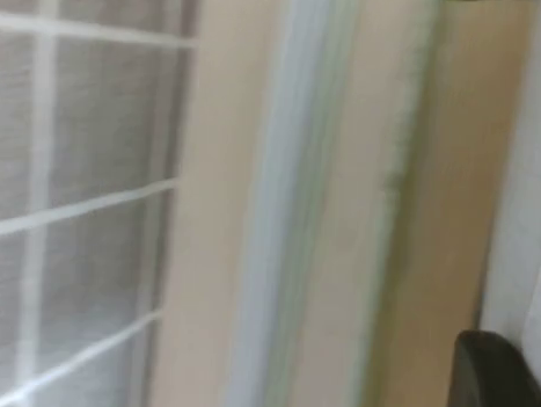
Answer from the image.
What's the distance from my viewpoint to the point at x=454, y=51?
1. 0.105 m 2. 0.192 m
2
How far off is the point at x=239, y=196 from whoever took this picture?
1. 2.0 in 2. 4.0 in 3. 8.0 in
3
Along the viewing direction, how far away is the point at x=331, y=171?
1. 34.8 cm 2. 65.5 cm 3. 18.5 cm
3
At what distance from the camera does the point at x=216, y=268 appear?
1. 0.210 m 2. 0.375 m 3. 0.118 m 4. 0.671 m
1
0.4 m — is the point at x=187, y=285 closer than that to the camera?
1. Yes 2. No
1
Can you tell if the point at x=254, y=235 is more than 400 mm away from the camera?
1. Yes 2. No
2
